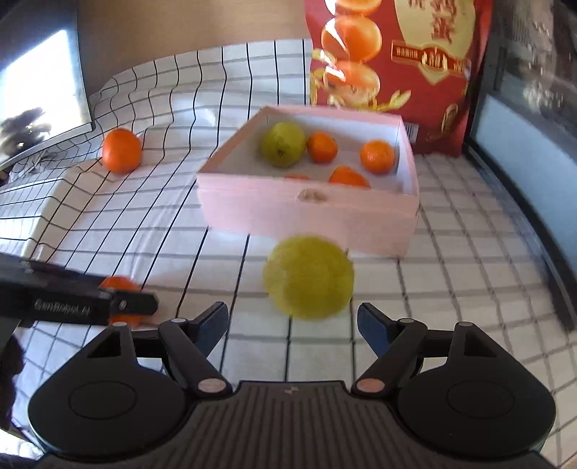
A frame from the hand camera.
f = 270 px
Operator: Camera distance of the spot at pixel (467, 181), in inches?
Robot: About 12.8 in
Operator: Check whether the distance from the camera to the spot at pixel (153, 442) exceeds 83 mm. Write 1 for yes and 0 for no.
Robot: 0
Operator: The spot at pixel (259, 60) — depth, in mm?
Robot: About 383 mm
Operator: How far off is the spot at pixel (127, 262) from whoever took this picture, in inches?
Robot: About 9.8 in
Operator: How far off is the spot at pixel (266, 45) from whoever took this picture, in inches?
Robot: About 14.3 in
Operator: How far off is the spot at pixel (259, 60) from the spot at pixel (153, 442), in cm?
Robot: About 49.7 cm
